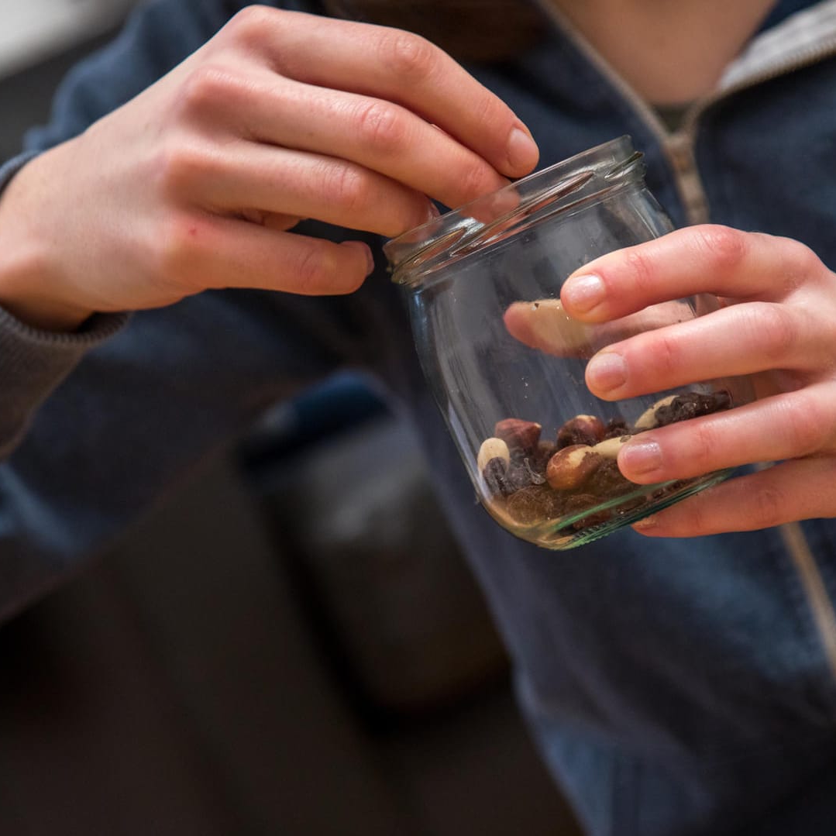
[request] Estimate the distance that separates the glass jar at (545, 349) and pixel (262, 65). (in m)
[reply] ~0.123 m
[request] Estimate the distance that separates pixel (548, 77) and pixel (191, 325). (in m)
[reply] ~0.192 m
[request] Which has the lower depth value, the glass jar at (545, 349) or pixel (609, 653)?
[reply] The glass jar at (545, 349)
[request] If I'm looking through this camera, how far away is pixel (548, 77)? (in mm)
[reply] ~593 mm
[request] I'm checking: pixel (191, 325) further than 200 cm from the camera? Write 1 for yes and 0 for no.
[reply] 0
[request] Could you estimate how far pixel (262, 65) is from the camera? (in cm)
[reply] ~44.8 cm
